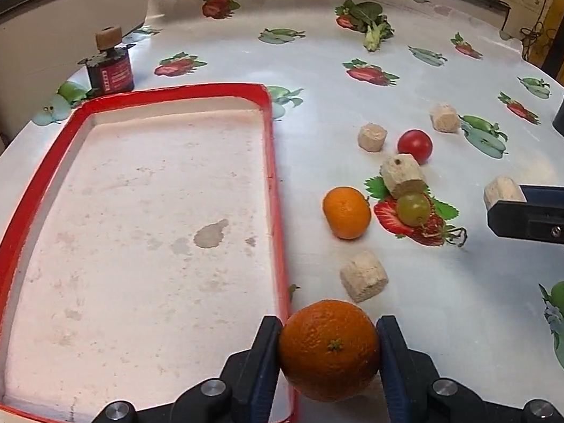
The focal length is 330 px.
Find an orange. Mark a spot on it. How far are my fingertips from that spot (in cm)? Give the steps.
Where the fingertips would meet: at (327, 326), depth: about 13.1 cm
Orange: at (328, 342), depth: about 10.0 cm
Ahead = object depth - fingertip depth = 10.0 - 13.1 = -3.1 cm
Right of the fingertips: about 0.0 cm
Down from the fingertips: about -0.3 cm
Distance = sqrt(ahead^2 + right^2 + down^2) = sqrt((-3.1)^2 + 0.0^2 + (-0.3)^2) = 3.1 cm
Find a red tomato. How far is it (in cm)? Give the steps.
Location: (414, 142)
Edges: (401, 136), (431, 153)
Span in the image = sqrt((431 - 401)^2 + (153 - 136)^2) = 34 px
True span: about 3.1 cm
Distance = focal length * true span / span in the image = 330 * 3.1 / 34 = 30.1 cm
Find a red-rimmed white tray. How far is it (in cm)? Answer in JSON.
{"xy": [138, 267], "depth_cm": 19.0}
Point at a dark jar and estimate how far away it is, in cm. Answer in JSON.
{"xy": [108, 70], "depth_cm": 28.3}
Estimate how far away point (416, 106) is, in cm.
37.5
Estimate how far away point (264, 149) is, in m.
0.273
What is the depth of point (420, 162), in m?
0.293
